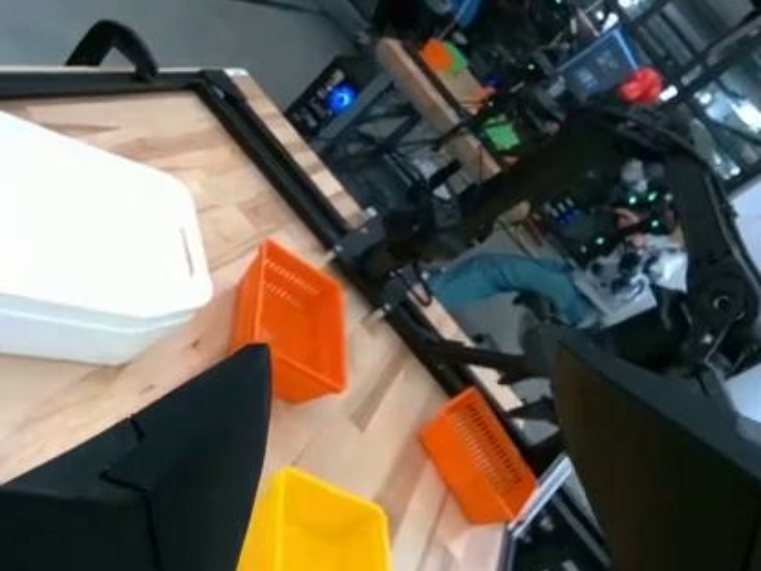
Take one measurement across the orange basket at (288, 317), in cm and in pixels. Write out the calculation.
True span ≈ 15.5 cm
Edges: (288, 251), (288, 399)
Span in pixels = 399 − 251 = 148 px
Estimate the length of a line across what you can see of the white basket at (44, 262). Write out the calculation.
True span ≈ 15.7 cm
Edges: (17, 354), (89, 147)
Span in pixels = √((89 − 17)² + (354 − 147)²) = 219 px
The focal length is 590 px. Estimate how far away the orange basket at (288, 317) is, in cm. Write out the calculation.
Depth = focal length × true span ÷ span in pixels = 590 × 15.5 ÷ 148 = 61.8 cm
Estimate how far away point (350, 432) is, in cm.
65.4
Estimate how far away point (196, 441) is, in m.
0.070
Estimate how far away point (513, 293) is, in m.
2.978
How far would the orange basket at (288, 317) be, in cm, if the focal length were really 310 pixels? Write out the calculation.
Depth = focal length × true span ÷ span in pixels = 310 × 15.5 ÷ 148 = 32.5 cm
